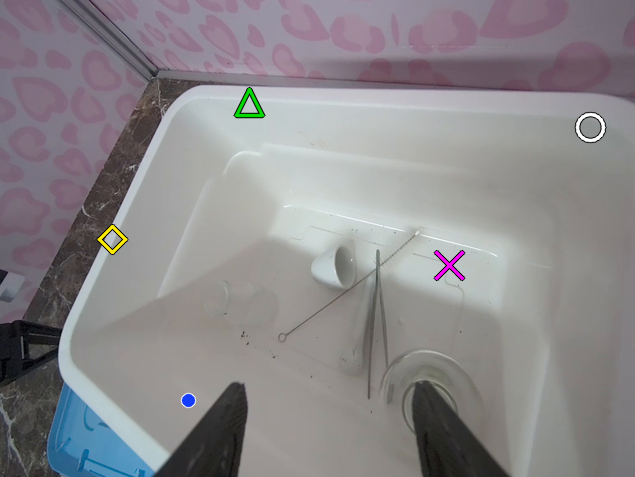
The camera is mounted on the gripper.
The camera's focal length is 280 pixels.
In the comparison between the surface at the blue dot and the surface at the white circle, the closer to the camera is the surface at the white circle.
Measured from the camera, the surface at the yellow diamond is 23.0 centimetres away.
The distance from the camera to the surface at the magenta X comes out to 28.3 centimetres.
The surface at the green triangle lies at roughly 21.5 centimetres from the camera.
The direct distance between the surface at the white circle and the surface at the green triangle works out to 20.5 centimetres.
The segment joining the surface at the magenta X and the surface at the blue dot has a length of 25.7 centimetres.
